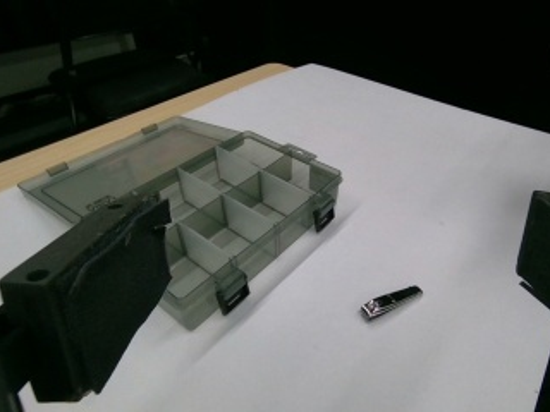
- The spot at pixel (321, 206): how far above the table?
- 3.0 cm.
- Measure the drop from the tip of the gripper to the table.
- 17.8 cm.
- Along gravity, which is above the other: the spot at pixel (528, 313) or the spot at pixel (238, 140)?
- The spot at pixel (238, 140).
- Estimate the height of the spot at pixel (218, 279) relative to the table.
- 3.6 cm.
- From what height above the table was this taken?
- 25.1 cm.
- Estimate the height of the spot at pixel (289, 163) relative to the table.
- 2.8 cm.
